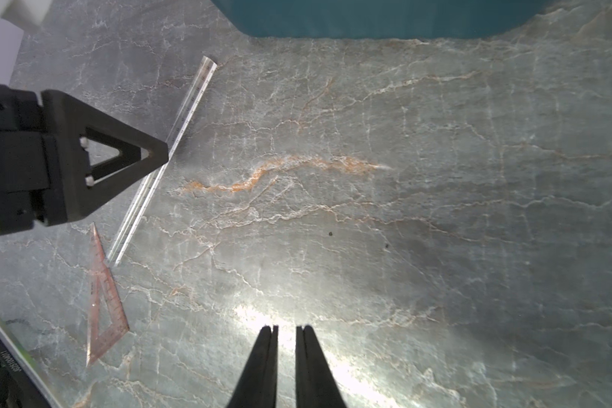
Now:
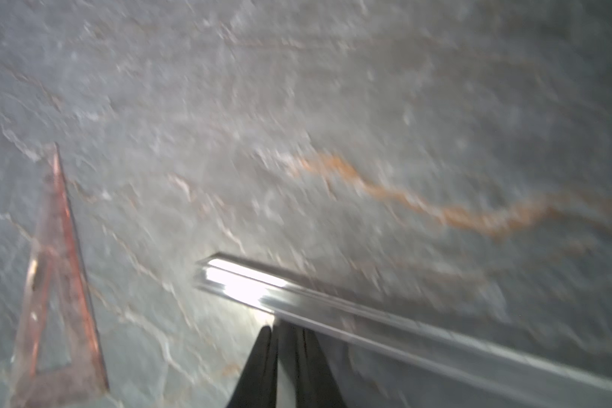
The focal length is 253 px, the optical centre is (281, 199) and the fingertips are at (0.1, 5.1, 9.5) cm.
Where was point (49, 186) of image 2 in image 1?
[93, 242]
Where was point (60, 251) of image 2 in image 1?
[101, 270]
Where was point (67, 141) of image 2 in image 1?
[98, 218]
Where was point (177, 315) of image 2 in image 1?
[150, 277]
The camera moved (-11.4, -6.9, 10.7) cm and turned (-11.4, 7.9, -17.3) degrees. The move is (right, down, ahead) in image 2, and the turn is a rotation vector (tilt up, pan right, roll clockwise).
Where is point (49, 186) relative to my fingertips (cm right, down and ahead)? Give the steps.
In image 1: (93, 242)
Lens distortion: small, but non-square pixels can throw off triangulation
Depth ≈ 13.1 cm
Right of the camera = (x - centre x) * depth / focal length = (49 - 281) * 13.1 / 253 = -12.0 cm
Down from the camera = (y - centre y) * depth / focal length = (186 - 199) * 13.1 / 253 = -0.7 cm
From the fingertips = (right, down, depth) - fingertips = (-12.0, -0.7, 13.1) - (0.1, 5.1, 9.5) = (-12.1, -5.8, 3.6) cm
Would the fingertips close on that exact spot? no
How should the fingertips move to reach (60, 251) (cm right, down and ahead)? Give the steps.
In image 1: (101, 270)
Lens distortion: small, but non-square pixels can throw off triangulation
Depth ≈ 12.8 cm
Right of the camera ≈ -11.3 cm
Down from the camera ≈ 2.5 cm
From the fingertips = (right, down, depth) - fingertips = (-11.3, 2.5, 12.8) - (0.1, 5.1, 9.5) = (-11.4, -2.6, 3.3) cm
Would the fingertips close on that exact spot? no
